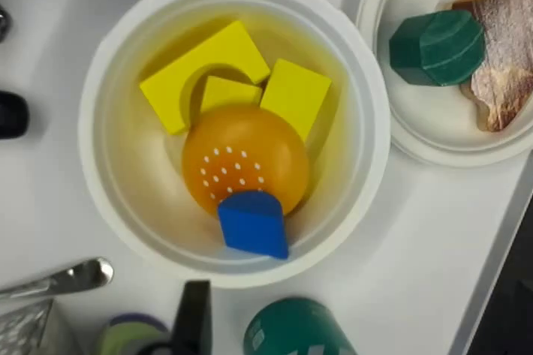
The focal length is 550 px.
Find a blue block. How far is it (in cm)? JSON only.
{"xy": [254, 225], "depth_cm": 28.2}
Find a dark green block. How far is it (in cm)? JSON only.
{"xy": [436, 48], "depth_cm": 29.4}
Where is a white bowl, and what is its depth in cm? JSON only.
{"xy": [118, 154], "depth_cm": 27.6}
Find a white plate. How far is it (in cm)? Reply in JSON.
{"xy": [408, 121], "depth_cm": 33.8}
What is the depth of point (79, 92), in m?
0.308
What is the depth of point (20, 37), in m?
0.295
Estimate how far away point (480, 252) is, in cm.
38.0
